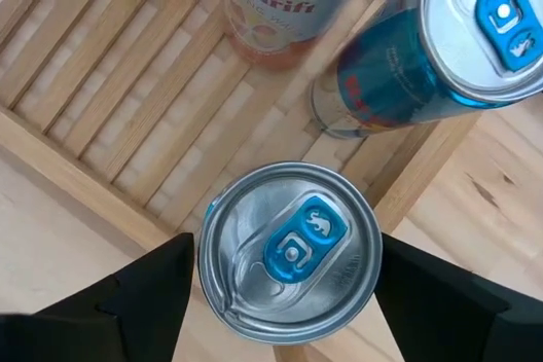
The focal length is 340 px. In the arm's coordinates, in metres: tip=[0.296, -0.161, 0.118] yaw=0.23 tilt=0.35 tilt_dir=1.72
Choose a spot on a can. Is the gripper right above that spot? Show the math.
Can: pixel (290, 251)
Where the gripper would land: (284, 244)
Gap right in the picture: about -0.001 m
Gap up in the picture: about 0.001 m
Picture right, in the arm's axes = (cos(yaw), sin(yaw)) = (cos(0.23), sin(0.23)) = (0.974, 0.228)
Picture up, in the arm's axes = (-sin(yaw), cos(yaw)) = (-0.228, 0.974)
Move = gap right * picture right + gap up * picture up = -0.001 * (0.974, 0.228) + 0.001 * (-0.228, 0.974) = (-0.001, 0.001) m
Goal = tip + move = (0.296, -0.161) + (-0.001, 0.001) = (0.295, -0.160) m
Length of the move = sqrt((-0.001)^2 + 0.001^2) = 0.001 m
Lined up (within 0.02 m)? 0.001 < 0.02, so yes
